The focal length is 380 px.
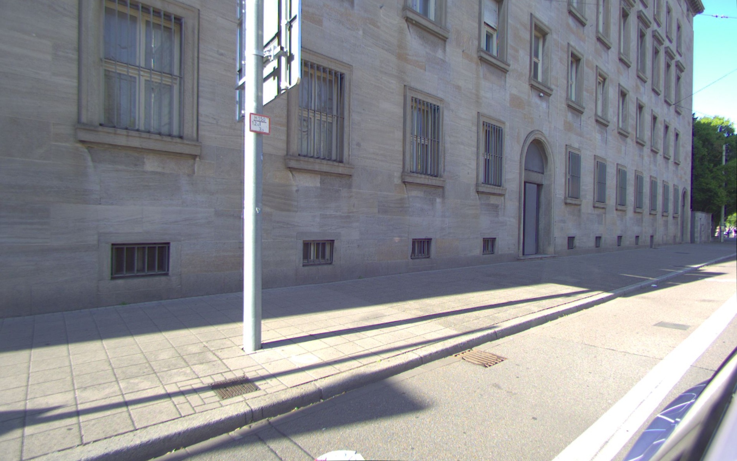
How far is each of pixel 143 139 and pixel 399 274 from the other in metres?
6.01

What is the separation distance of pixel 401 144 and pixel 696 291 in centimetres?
783

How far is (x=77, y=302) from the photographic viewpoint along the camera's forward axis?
546 cm

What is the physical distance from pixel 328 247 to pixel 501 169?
24.2ft

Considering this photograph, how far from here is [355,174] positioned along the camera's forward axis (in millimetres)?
8768

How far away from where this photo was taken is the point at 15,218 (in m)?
5.05

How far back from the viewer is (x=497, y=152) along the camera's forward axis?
12.9 m

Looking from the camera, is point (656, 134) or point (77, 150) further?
point (656, 134)

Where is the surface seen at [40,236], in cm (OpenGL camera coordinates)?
(-443, -14, -524)

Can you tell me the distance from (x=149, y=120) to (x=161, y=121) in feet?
0.62

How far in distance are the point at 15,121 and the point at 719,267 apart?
2071 cm

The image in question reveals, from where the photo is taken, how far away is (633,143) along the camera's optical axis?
22.0 meters

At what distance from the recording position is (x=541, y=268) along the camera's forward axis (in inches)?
442

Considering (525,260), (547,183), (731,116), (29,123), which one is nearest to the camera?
(29,123)

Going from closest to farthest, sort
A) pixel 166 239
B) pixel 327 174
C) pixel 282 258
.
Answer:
pixel 166 239 → pixel 282 258 → pixel 327 174

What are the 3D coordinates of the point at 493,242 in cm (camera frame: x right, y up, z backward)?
(438, -52, -1283)

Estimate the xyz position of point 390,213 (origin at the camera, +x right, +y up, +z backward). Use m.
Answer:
(0.67, 0.30, -9.51)

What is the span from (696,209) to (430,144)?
41.9 m

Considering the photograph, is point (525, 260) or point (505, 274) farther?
point (525, 260)

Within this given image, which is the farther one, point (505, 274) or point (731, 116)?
point (731, 116)

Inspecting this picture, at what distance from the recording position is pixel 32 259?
5195 millimetres

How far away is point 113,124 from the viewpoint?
19.0 feet

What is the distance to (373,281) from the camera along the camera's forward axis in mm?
8432
